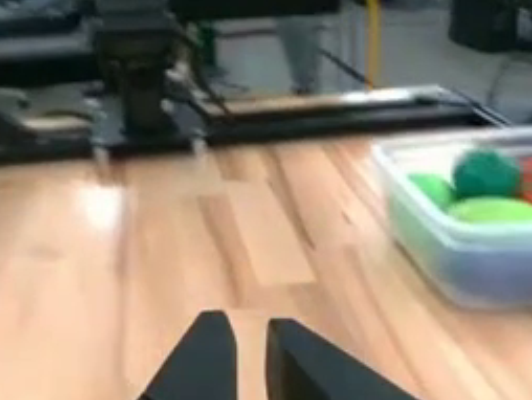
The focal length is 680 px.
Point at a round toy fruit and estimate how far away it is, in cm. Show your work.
Position in the image: (484, 174)
Edges: (453, 173), (520, 173)
Size in pixels = 520 - 453 = 67 px
Real size ≈ 4.6 cm
Distance = focal length * real size / size in pixels = 680 * 4.6 / 67 = 46.7 cm
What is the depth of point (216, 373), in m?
0.083
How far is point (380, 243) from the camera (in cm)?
53.1
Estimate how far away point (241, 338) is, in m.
0.097
